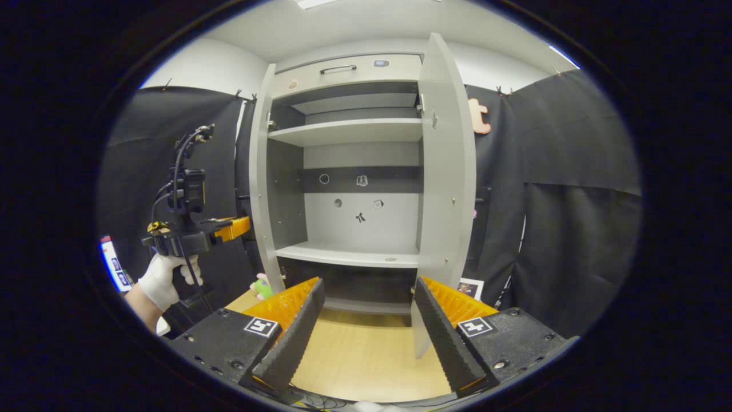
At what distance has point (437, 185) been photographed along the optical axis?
0.33m

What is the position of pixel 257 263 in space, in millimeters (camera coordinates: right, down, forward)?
(-787, 433, 1098)

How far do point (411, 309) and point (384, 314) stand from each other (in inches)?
4.22

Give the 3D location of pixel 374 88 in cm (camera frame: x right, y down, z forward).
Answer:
(2.4, -44.1, 46.5)

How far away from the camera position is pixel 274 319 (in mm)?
78

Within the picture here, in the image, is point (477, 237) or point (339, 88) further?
point (477, 237)

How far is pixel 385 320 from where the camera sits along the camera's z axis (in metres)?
0.70

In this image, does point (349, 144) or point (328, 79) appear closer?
point (328, 79)

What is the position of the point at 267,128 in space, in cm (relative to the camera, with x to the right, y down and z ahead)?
(-31.5, -29.4, 46.6)

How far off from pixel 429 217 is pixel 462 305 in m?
0.33

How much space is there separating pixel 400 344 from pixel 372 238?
0.56 meters

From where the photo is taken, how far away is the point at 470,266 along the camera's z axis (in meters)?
1.01

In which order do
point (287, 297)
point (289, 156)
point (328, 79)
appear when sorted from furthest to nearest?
1. point (289, 156)
2. point (328, 79)
3. point (287, 297)

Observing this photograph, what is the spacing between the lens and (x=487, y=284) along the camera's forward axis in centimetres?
101.6

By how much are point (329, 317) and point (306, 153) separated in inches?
34.85

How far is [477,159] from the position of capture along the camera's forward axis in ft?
2.87

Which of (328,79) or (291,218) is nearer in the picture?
(328,79)

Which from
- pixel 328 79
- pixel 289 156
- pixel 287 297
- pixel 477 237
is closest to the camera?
pixel 287 297

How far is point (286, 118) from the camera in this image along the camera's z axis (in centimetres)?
57.9

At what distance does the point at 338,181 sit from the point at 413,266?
521mm

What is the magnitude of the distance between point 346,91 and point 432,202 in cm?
48.0

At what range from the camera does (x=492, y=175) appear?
87.3 centimetres

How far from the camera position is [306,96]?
1.595 feet
